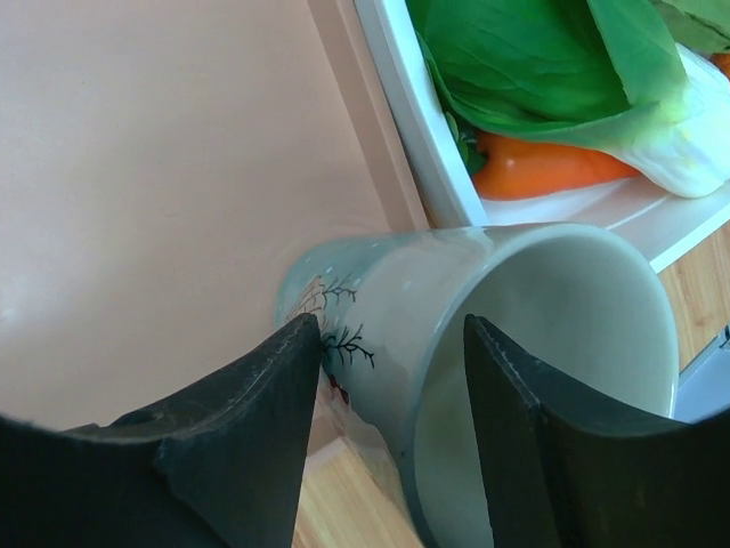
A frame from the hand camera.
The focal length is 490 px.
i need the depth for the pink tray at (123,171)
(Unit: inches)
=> The pink tray at (123,171) sits about 7.7 in away.
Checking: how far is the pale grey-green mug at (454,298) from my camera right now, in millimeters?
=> Approximately 104 mm.
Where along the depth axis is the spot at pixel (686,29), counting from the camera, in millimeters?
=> Looks like 265 mm.
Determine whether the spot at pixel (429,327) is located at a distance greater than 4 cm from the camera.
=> Yes.
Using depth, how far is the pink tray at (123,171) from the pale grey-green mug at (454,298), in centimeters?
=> About 15.2 cm, straight-line.
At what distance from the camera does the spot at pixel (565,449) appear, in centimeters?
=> The spot at pixel (565,449) sits about 6.2 cm away.
